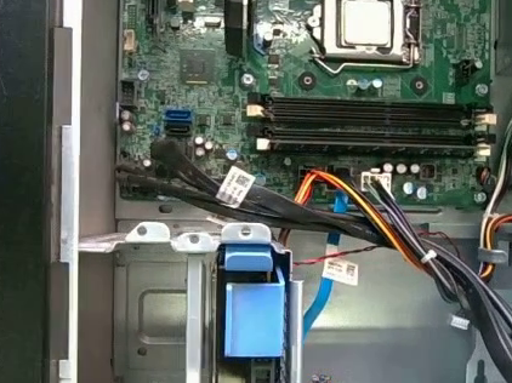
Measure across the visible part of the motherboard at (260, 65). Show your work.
Physical size ≈ 24.4 cm
Opposite edges: (120, 65), (490, 65)
Size in the image = 490 - 120 = 370 px
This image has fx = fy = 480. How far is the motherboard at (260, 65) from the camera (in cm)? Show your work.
Distance from the camera = focal length * physical size / size in the image = 480 * 24.4 / 370 = 31.7 cm
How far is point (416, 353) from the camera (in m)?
0.339
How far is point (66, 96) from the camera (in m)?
0.154
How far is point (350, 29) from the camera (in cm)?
30.9
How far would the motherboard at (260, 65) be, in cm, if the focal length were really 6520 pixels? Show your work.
Distance from the camera = focal length * physical size / size in the image = 6520 * 24.4 / 370 = 430.0 cm
